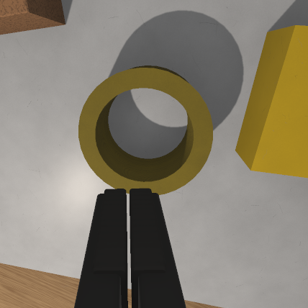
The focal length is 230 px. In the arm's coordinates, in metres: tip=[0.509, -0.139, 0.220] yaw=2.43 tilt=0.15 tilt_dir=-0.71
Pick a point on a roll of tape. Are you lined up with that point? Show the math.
Roll of tape: pixel (131, 166)
Spot straight below the gripper: (149, 120)
Offset right in the image: about -0.015 m
Offset up in the image: about -0.038 m
Image right, in the arm's axes = (cos(yaw), sin(yaw)) = (cos(2.43), sin(2.43)) = (-0.757, 0.653)
Image up, in the arm's axes = (-sin(yaw), cos(yaw)) = (-0.653, -0.757)
Move = offset right * image right + offset up * image up = -0.015 * (-0.757, 0.653) + (-0.038) * (-0.653, -0.757) = (0.036, 0.019) m
Goal = tip + move = (0.509, -0.139) + (0.036, 0.019) = (0.545, -0.120) m
Distance to move = sqrt(0.036^2 + 0.019^2) = 0.041 m
Lined up (within 0.02 m)? 0.041 >= 0.02, so no
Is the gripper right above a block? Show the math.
Block: pixel (297, 98)
Spot straight below the gripper: (149, 120)
Offset right in the image: about 0.102 m
Offset up in the image: about 0.029 m
Image right, in the arm's axes = (cos(yaw), sin(yaw)) = (cos(2.43), sin(2.43)) = (-0.757, 0.653)
Image up, in the arm's axes = (-sin(yaw), cos(yaw)) = (-0.653, -0.757)
Move = offset right * image right + offset up * image up = 0.102 * (-0.757, 0.653) + 0.029 * (-0.653, -0.757) = (-0.096, 0.045) m
Goal = tip + move = (0.509, -0.139) + (-0.096, 0.045) = (0.413, -0.094) m
Distance to move = sqrt((-0.096)^2 + 0.045^2) = 0.106 m
Lined up (within 0.02 m)? 0.106 >= 0.02, so no
